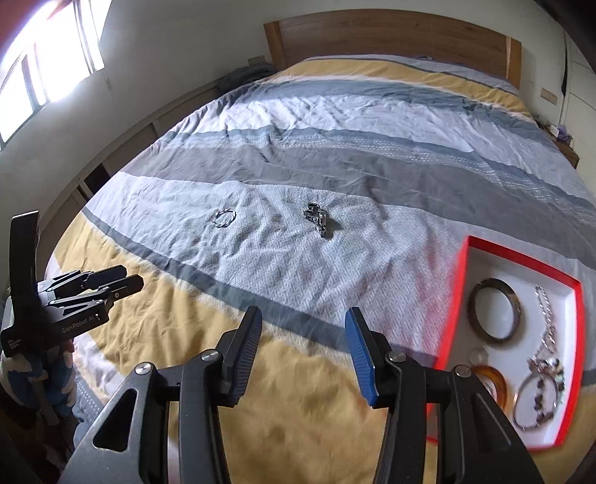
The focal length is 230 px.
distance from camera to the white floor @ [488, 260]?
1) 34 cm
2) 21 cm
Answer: 2) 21 cm
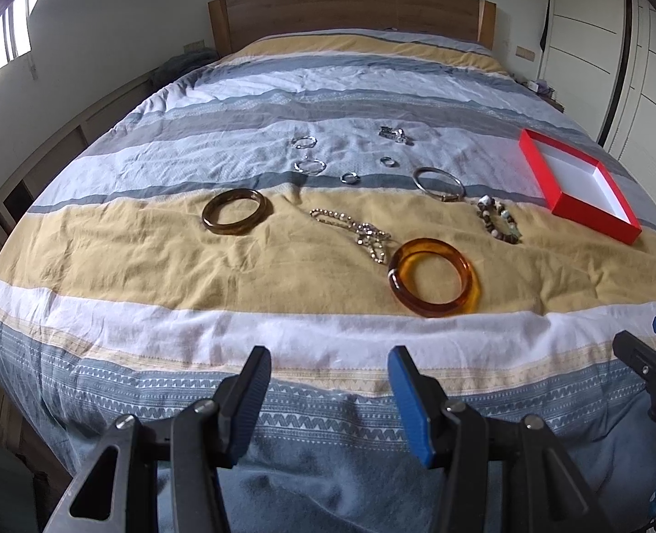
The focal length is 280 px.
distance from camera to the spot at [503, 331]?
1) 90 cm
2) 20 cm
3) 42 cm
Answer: 2) 20 cm
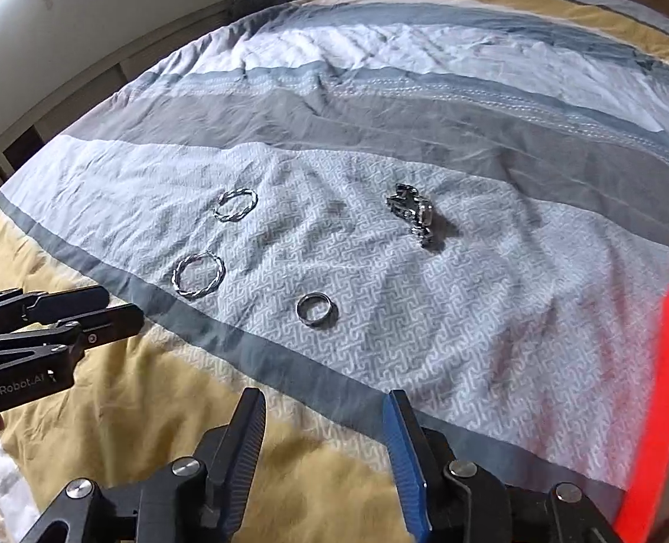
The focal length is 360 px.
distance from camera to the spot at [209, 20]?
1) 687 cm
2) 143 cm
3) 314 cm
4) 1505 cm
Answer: 2) 143 cm
